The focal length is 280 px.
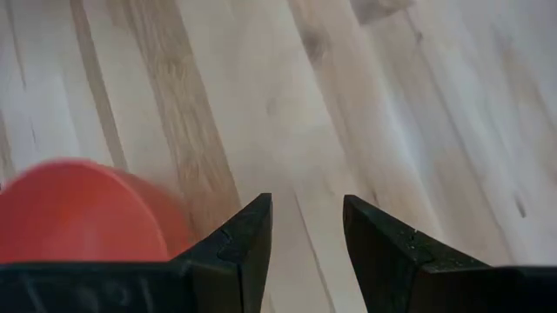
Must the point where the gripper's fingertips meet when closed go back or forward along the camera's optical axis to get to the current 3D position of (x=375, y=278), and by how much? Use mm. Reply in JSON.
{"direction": "back", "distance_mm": 33}

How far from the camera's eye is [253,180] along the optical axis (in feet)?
0.733

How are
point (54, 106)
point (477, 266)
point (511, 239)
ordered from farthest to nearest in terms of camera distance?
point (54, 106) → point (511, 239) → point (477, 266)

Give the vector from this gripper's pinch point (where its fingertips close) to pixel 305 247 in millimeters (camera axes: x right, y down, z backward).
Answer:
(9, 49, -103)

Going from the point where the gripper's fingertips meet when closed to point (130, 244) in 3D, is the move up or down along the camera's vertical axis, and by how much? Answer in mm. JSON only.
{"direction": "down", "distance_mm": 55}

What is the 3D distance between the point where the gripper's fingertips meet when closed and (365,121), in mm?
120

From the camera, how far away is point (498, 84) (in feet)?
0.623

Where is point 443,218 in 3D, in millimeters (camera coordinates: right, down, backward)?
(113, 42, -192)

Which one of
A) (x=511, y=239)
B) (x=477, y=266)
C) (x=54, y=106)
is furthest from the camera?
(x=54, y=106)

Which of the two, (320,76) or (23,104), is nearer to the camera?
(320,76)

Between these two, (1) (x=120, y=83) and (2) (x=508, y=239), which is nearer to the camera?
(2) (x=508, y=239)

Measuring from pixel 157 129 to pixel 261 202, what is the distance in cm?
18.5

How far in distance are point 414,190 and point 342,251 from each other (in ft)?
0.221

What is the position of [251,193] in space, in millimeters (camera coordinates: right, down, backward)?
(-22, 28, -223)

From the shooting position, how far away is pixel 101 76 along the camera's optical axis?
0.865 feet

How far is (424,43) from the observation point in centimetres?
20.2

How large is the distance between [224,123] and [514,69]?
210 millimetres

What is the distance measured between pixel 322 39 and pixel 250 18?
6.4cm

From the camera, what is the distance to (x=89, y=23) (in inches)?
10.67

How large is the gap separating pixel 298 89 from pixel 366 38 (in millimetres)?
63

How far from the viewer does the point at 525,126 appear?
185 mm

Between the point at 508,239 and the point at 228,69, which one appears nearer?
the point at 508,239

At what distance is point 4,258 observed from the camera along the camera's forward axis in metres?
0.198

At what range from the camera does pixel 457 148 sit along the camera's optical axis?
0.193 meters

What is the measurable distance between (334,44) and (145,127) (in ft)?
0.573

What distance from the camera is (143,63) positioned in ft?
0.832

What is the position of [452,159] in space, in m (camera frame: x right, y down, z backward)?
(0.119, 0.001, -0.193)
